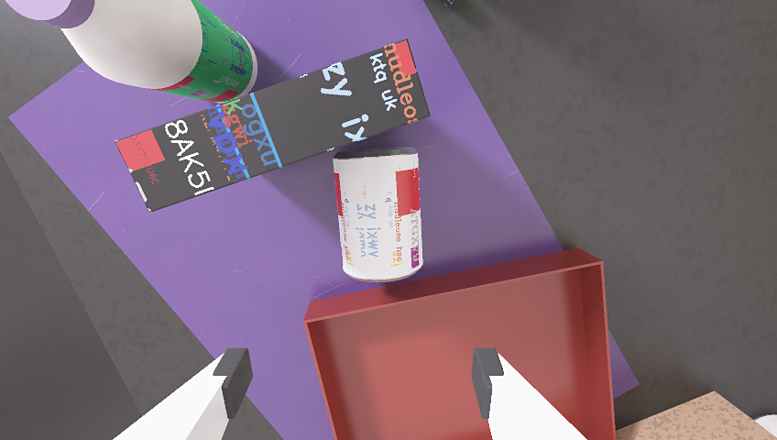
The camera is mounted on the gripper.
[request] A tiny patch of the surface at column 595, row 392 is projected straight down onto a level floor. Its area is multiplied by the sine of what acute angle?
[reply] 0 degrees
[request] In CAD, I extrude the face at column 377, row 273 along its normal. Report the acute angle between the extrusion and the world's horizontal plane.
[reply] 81 degrees
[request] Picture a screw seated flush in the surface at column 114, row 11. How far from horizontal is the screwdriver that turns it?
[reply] 27 degrees
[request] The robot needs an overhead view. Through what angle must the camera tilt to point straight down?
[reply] 13 degrees
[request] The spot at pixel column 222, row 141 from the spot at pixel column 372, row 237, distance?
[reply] 15.9 cm
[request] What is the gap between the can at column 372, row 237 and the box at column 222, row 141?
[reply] 0.4 cm
